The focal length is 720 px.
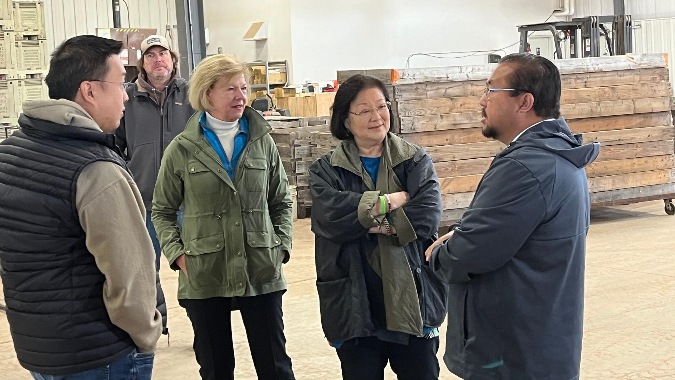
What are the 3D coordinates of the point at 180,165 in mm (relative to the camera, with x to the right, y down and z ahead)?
(-683, -107, 3158)

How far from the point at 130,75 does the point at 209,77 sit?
23.0 feet

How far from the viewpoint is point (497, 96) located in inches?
90.6

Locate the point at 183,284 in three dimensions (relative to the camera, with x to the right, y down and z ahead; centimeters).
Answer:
(-67, 41, 318)

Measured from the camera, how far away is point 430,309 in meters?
2.79

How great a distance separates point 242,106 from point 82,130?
1.20m

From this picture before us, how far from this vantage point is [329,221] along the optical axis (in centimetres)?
278

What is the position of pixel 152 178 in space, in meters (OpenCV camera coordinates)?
(-1.11, -0.07, 4.35)

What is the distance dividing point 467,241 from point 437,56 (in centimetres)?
1570

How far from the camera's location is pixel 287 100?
48.5 feet

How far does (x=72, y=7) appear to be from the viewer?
1352 centimetres

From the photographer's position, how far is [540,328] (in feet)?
7.11

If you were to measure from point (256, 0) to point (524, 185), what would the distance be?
51.5 feet

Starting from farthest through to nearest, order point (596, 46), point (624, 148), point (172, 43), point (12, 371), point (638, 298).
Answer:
point (172, 43) > point (596, 46) > point (624, 148) > point (638, 298) > point (12, 371)

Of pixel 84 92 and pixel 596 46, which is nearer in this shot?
pixel 84 92

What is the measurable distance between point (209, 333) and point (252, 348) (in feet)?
0.67

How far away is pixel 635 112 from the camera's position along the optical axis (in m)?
8.59

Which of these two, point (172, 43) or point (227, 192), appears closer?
point (227, 192)

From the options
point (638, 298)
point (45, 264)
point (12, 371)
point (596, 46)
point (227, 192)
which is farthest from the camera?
point (596, 46)

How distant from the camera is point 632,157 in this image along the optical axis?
8.67m

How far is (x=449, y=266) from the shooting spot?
2.23m

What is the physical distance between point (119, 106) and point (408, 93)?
5641 mm
